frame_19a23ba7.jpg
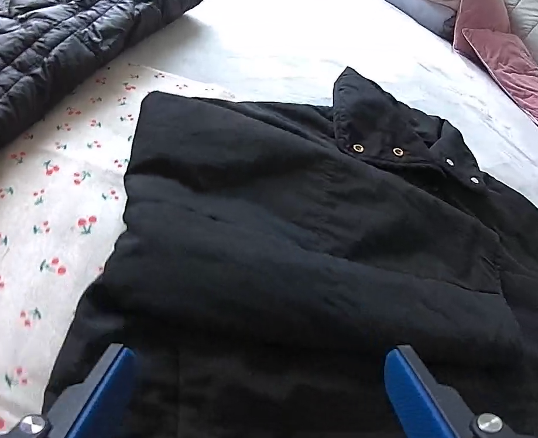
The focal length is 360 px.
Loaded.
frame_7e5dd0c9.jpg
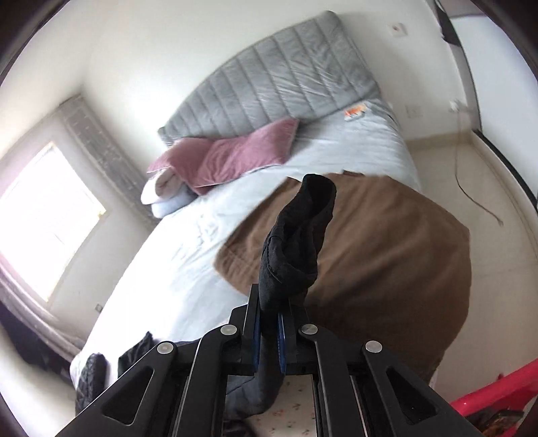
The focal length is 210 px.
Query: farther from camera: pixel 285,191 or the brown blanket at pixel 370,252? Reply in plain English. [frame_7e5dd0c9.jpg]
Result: Comparing pixel 285,191 with the brown blanket at pixel 370,252, the object at greater depth is pixel 285,191.
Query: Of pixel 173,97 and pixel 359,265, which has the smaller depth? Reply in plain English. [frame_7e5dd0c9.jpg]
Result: Of pixel 173,97 and pixel 359,265, the camera is closer to pixel 359,265.
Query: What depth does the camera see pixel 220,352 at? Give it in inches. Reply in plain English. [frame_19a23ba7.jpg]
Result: From where the picture was taken, pixel 220,352 is about 7.4 in away.
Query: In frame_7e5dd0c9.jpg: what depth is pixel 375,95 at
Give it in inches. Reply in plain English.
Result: Along the camera's viewing axis, pixel 375,95 is 32.8 in out.
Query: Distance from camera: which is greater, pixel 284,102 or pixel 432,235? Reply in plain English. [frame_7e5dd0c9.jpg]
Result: Comparing pixel 432,235 and pixel 284,102, the more distant object is pixel 284,102.
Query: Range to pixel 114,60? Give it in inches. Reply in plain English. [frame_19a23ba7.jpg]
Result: In camera coordinates, pixel 114,60 has a depth of 13.6 in.
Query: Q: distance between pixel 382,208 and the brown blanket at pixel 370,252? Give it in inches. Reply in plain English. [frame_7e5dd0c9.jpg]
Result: In the real scene, pixel 382,208 and the brown blanket at pixel 370,252 are separated by 4.1 in, point to point.
